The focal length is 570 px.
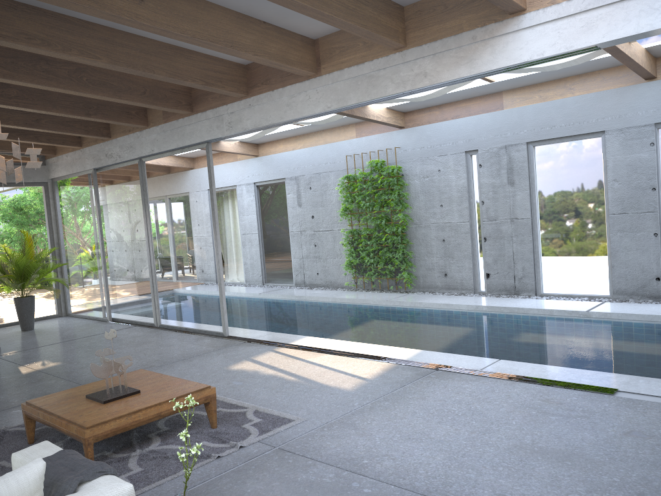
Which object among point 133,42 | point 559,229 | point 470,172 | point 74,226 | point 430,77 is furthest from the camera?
point 74,226

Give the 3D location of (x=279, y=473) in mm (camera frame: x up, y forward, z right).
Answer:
(-1434, 3649, -323)

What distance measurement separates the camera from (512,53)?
4.78 metres

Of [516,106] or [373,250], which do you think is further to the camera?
[373,250]

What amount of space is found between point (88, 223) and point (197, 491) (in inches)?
317

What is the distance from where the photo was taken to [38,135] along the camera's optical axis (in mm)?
9610

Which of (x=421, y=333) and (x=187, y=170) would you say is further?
(x=187, y=170)

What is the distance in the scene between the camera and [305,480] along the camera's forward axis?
11.6 feet

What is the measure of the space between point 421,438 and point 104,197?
7953 mm

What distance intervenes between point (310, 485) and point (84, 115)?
643 centimetres

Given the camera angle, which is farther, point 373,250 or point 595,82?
point 373,250

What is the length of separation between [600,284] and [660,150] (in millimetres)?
2086

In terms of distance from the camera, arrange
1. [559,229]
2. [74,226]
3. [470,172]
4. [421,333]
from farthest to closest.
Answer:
[74,226] → [470,172] → [559,229] → [421,333]

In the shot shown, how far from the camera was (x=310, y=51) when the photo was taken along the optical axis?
6.16 meters

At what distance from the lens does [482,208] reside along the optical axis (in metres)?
9.75

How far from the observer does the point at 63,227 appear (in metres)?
11.2

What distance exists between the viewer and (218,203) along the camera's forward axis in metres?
14.8

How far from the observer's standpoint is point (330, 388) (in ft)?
17.5

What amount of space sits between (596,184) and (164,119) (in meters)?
6.46

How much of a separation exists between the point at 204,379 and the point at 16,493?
368cm

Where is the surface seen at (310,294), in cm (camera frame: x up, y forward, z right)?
(-94, 1166, -40)

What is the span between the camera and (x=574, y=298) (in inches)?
350

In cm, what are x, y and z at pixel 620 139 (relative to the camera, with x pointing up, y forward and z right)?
(155, 820, 416)
